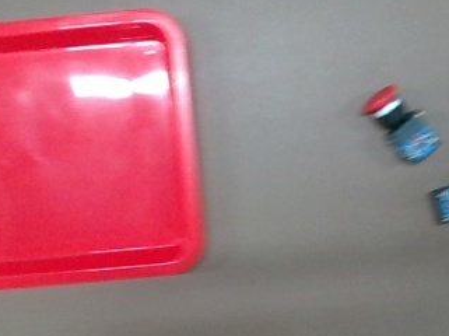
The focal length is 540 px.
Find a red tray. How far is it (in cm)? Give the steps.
Pixel: (25, 153)
Edge pixels: (14, 21), (38, 286)
Size in pixels = sqrt((38 - 14)^2 + (286 - 21)^2) = 266 px
Real size: about 26.4 cm
Depth = focal length * real size / size in pixels = 540 * 26.4 / 266 = 53.6 cm
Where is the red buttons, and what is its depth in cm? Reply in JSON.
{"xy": [400, 125], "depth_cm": 54.3}
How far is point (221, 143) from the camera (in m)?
0.565
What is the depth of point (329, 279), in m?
0.578
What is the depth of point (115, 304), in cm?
58.0
